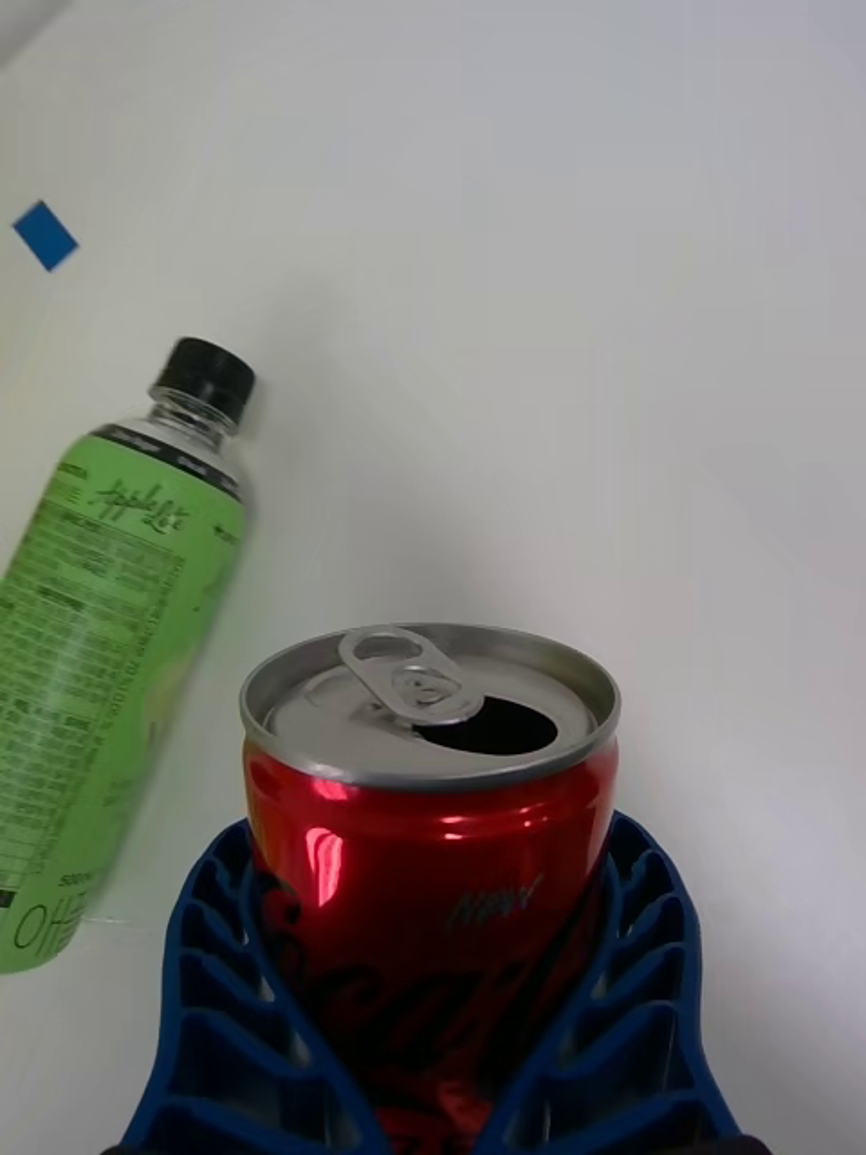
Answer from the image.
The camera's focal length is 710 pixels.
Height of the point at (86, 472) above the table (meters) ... 0.06
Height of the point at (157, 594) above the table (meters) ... 0.05
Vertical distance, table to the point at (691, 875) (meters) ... 0.00
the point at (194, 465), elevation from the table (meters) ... 0.05
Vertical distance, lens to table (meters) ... 0.24
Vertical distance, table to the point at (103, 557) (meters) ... 0.06
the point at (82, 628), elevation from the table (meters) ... 0.06
